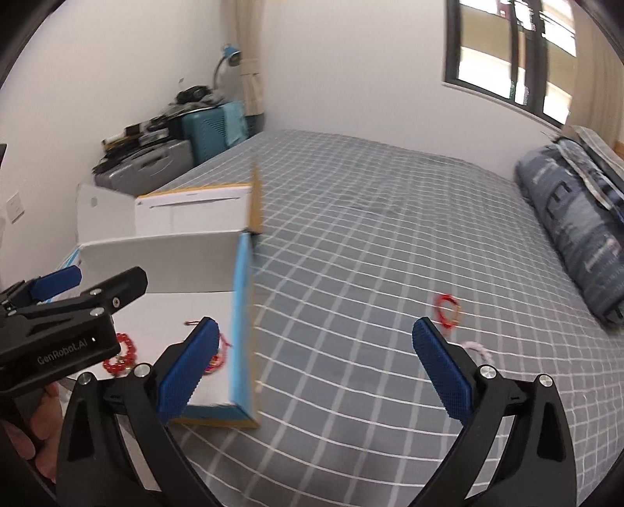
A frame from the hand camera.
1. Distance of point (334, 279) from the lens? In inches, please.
16.7 inches
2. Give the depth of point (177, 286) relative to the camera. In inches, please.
14.0 inches
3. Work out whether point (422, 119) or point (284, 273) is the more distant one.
point (422, 119)
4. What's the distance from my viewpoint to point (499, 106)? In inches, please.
28.3 inches
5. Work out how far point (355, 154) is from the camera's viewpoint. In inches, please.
38.8 inches
